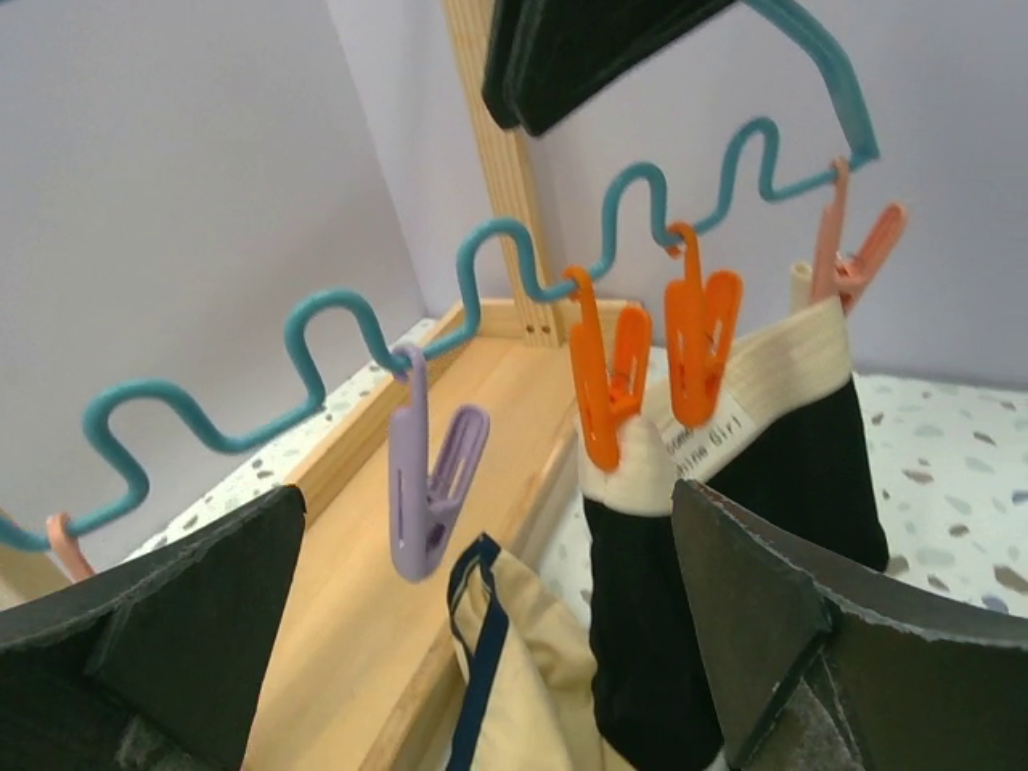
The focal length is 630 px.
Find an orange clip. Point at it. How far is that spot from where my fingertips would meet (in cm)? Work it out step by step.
Where the fingertips would meet: at (489, 494), depth ≈ 14.8 cm
Orange clip: at (607, 397), depth ≈ 21.8 cm
Forward = object depth - fingertip depth = 21.8 - 14.8 = 7.0 cm
Right of the fingertips ≈ 3.7 cm
Down from the fingertips ≈ -2.2 cm
Straight-line distance = sqrt(forward^2 + right^2 + down^2) = sqrt(7.0^2 + 3.7^2 + (-2.2)^2) = 8.2 cm
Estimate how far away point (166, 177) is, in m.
0.58
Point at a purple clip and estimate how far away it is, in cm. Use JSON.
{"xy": [426, 501], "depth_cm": 19.4}
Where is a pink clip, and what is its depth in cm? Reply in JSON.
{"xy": [840, 277], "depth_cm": 26.5}
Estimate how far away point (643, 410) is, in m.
0.24
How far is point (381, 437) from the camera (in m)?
0.65
